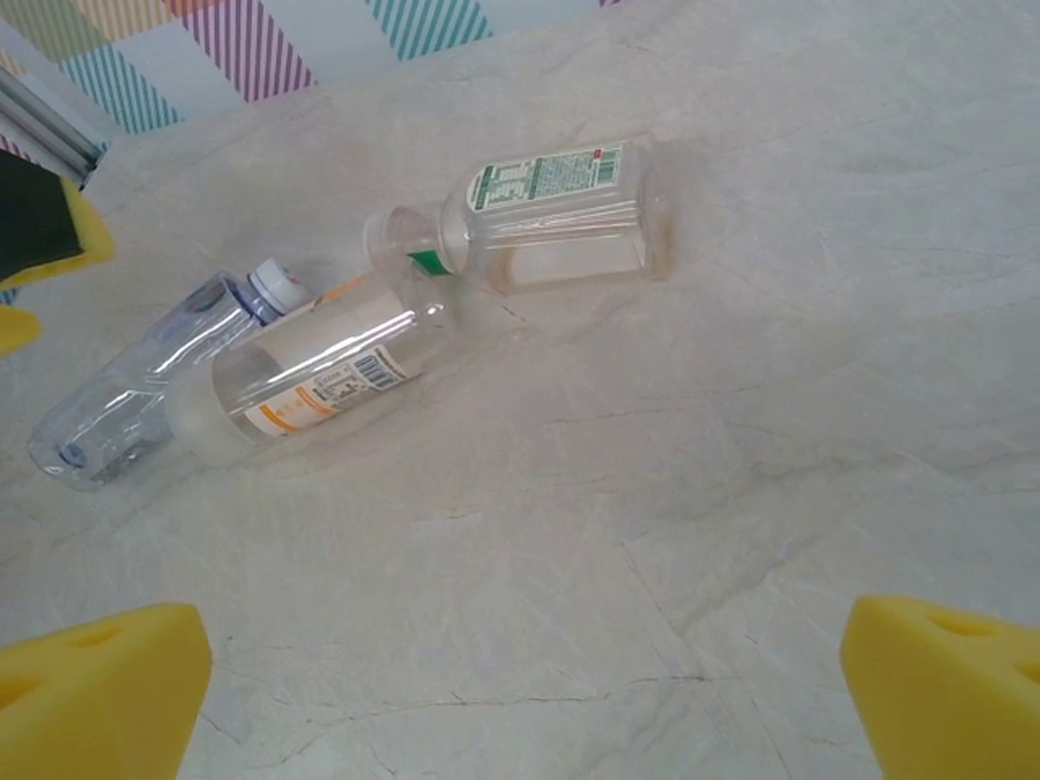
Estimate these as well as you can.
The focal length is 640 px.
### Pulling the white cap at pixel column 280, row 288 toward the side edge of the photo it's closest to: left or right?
left

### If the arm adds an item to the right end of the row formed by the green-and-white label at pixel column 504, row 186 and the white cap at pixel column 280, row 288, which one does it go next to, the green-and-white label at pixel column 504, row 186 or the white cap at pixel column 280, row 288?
the green-and-white label

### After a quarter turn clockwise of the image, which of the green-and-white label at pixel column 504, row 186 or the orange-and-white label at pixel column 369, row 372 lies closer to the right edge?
the green-and-white label

